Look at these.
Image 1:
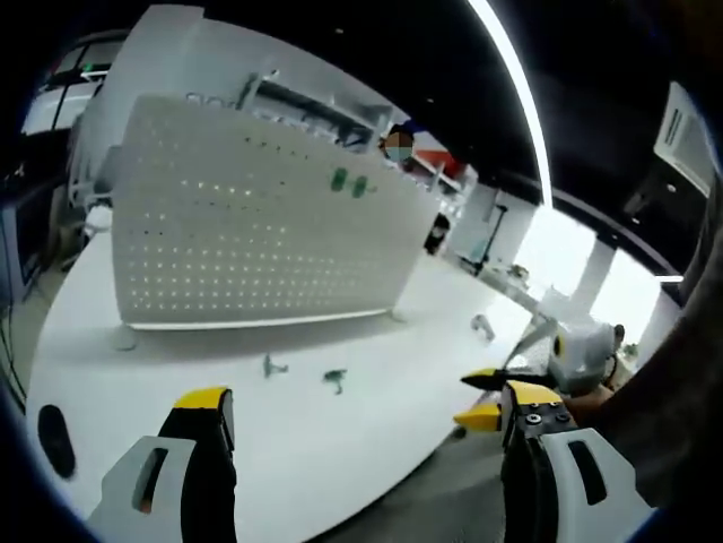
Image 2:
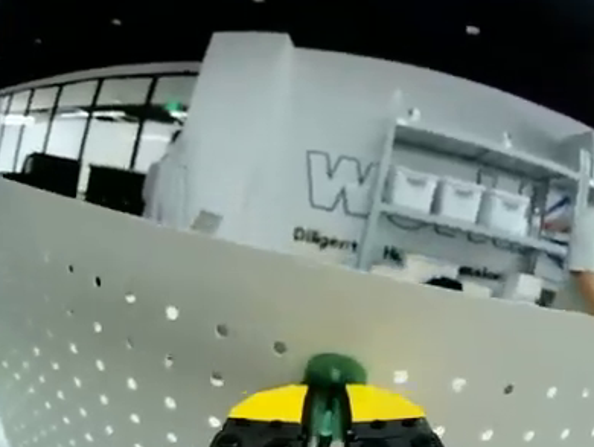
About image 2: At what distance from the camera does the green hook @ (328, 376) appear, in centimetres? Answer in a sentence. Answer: Relative to the camera, the green hook @ (328, 376) sits at a depth of 11.3 centimeters.
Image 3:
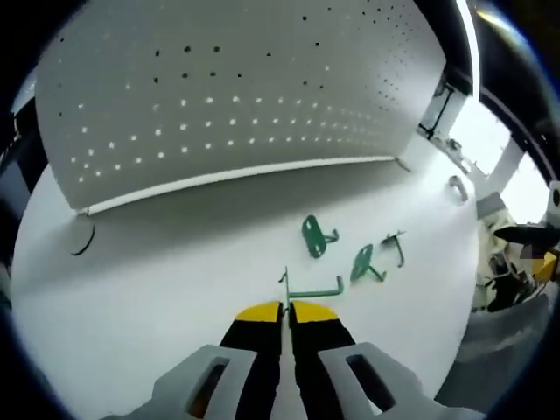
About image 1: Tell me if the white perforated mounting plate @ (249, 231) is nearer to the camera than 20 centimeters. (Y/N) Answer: N
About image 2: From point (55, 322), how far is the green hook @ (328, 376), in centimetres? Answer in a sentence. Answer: Measured in 3D, the distance from point (55, 322) to the green hook @ (328, 376) is 17.5 centimeters.
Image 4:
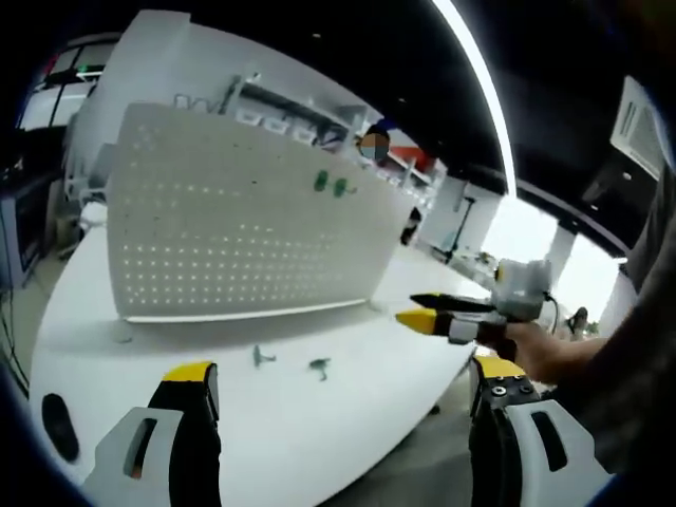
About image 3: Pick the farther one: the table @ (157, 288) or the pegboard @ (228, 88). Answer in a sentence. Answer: Between the table @ (157, 288) and the pegboard @ (228, 88), the more distant from the lens is the pegboard.
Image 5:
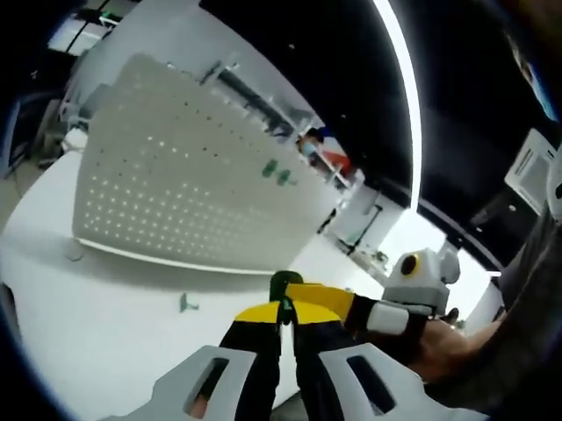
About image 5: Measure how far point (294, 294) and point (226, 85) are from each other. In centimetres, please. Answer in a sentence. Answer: The distance from point (294, 294) to point (226, 85) is 284.9 centimeters.
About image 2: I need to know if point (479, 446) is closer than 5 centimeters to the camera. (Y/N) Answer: N
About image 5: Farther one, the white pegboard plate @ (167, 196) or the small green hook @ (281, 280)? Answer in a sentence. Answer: Ranking the white pegboard plate @ (167, 196) and the small green hook @ (281, 280) by depth, the farther comes out as the white pegboard plate.
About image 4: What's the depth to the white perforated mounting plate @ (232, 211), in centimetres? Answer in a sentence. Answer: The white perforated mounting plate @ (232, 211) sits 33.6 centimeters from the camera.
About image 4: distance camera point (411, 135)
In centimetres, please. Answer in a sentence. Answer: Measured from the camera, point (411, 135) is 395.7 centimeters away.
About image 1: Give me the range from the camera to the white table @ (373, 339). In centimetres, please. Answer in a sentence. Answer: The camera's distance to the white table @ (373, 339) comes out to 56.9 centimeters.
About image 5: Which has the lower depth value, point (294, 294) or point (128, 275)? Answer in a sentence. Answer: Between point (294, 294) and point (128, 275), the lens is nearest to point (294, 294).
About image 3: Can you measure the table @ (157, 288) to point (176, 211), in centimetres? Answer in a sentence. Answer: The 3D distance between the table @ (157, 288) and point (176, 211) comes to 8.5 centimeters.
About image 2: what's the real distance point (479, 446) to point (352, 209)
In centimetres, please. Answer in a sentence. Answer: Between point (479, 446) and point (352, 209), the distance is 250.1 centimeters.
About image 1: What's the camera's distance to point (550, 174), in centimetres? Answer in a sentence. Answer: The depth of point (550, 174) is 318.8 centimeters.
